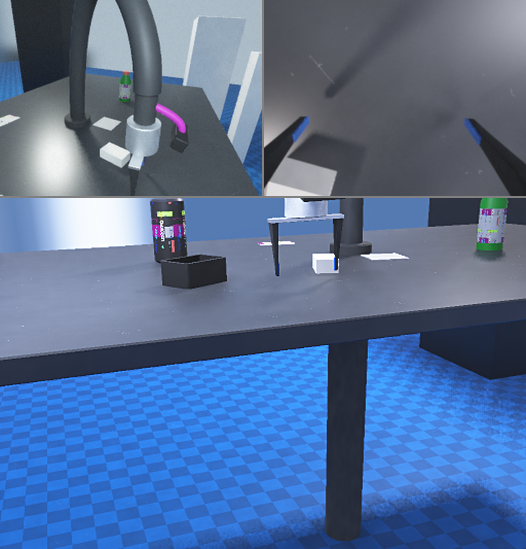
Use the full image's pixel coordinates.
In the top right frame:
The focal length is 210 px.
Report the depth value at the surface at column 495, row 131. Roughly 0.147 metres.
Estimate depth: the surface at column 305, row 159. That's 0.155 metres.
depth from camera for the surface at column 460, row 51 Roughly 0.126 metres from the viewpoint.
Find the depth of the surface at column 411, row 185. The camera is 0.164 metres from the surface at column 411, row 185.
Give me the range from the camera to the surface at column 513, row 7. Roughly 0.117 metres.
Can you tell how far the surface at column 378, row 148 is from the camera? The depth is 0.152 metres.
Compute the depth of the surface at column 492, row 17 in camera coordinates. Close to 0.119 metres.
